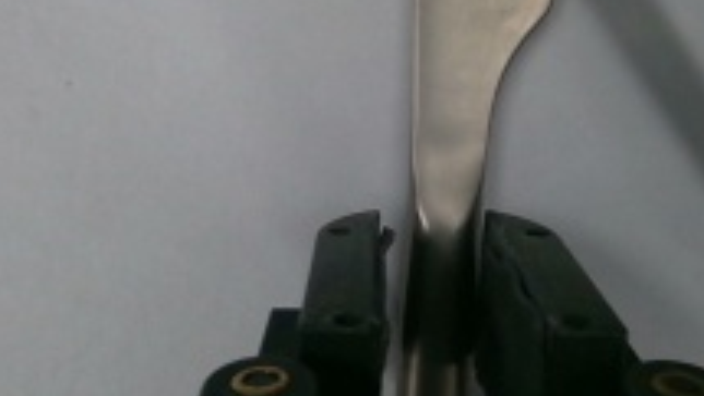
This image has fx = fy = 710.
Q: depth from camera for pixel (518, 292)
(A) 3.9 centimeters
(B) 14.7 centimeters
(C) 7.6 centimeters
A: (C) 7.6 centimeters
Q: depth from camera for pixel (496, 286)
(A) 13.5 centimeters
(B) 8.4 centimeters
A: (B) 8.4 centimeters
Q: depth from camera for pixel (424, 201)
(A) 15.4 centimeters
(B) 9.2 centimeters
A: (B) 9.2 centimeters
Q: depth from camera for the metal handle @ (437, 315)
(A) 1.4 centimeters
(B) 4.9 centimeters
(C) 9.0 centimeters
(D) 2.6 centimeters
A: (C) 9.0 centimeters
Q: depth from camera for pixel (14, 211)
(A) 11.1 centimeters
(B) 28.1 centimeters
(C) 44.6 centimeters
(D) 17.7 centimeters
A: (A) 11.1 centimeters
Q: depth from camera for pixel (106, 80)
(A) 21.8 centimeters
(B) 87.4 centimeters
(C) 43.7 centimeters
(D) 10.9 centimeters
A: (D) 10.9 centimeters
